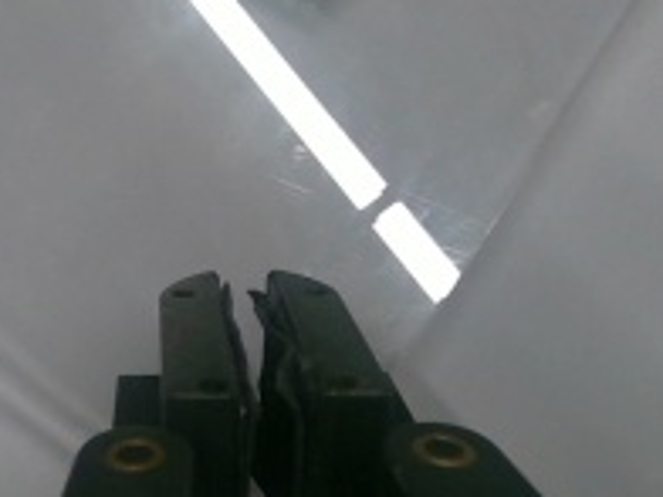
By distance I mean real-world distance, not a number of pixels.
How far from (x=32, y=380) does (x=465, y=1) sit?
0.367ft

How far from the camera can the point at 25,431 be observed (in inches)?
4.63

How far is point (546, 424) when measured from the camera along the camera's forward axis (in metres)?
0.129

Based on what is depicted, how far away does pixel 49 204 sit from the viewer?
133 millimetres

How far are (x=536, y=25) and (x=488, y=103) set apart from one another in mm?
20

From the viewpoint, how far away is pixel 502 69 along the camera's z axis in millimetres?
153

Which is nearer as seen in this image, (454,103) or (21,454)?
(21,454)

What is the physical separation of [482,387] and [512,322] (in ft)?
0.041

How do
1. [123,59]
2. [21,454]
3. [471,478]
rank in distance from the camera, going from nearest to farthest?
[471,478] → [21,454] → [123,59]

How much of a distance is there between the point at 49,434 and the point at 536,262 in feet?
0.294

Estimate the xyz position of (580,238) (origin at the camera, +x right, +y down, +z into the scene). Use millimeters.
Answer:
(42, -1, 141)

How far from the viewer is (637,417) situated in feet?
0.428

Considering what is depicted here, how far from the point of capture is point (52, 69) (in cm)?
14.3

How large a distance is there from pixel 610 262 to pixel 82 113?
0.100m

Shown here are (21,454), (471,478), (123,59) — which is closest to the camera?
(471,478)

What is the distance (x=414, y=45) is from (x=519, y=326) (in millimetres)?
59

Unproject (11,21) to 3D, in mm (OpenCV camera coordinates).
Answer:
(-66, -48, 146)

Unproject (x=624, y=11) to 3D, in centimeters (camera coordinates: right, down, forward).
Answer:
(5.5, -4.6, 15.9)

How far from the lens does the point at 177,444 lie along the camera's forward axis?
0.230 ft

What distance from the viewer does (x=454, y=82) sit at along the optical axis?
0.151m

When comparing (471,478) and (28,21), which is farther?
(28,21)

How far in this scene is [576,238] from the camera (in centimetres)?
14.1
